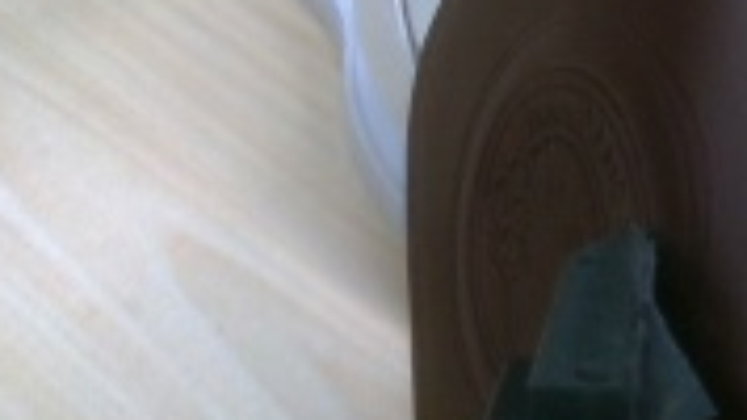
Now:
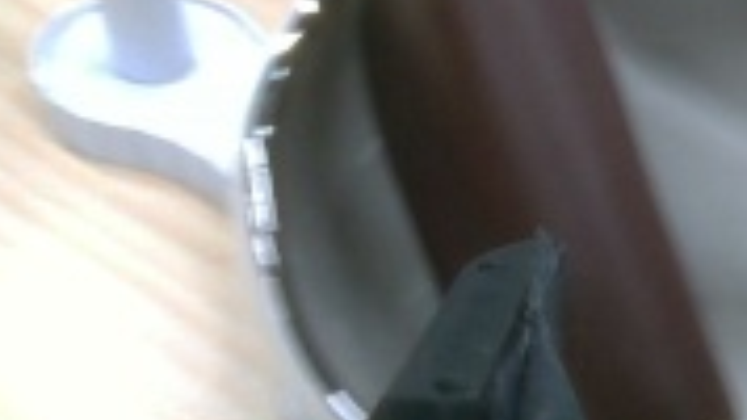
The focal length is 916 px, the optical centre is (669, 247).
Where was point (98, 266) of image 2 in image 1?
[200, 29]
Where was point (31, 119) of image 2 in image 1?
out of view
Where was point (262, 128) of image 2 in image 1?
out of view
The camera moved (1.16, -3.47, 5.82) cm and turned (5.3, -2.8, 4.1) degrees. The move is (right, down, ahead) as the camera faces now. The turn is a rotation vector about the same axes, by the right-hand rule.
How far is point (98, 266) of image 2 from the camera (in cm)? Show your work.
Match in image 1: (200, 29)
Lens distortion: small
Without the rotation = (200, 29) rotated by (-5.3, 2.8, -4.1) degrees = (251, 152)
Shift in x = 251 - 98 = 153 px
Pixels from centre = 251 - 669 = -418 px
Depth = (focal length * move right - pixels from centre * move ahead) / shift = (916 * 1.16 - (-418) * 5.82) / 153 = (1062.56 - (-2432.76)) / 153 = 3495.32 / 153 = 22.8 cm
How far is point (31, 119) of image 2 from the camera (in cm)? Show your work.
Match in image 1: out of view, so can't triangulate
Estimated depth ≈ 24.7 cm
